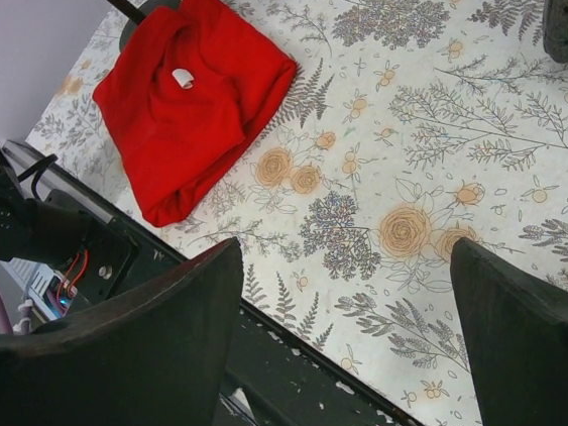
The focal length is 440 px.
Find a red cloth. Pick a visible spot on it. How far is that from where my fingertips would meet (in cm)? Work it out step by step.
Where the fingertips would meet: pixel (345, 248), depth ~ 14.9 cm
Red cloth: pixel (182, 129), depth ~ 43.7 cm
Ahead = object depth - fingertip depth = 43.7 - 14.9 = 28.8 cm
Right of the fingertips ~ -16.6 cm
Down from the fingertips ~ -8.4 cm
Distance = sqrt(ahead**2 + right**2 + down**2) = sqrt(28.8**2 + (-16.6)**2 + (-8.4)**2) = 34.3 cm
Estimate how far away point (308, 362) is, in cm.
32.3
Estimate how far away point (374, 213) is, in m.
0.344
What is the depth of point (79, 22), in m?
0.685
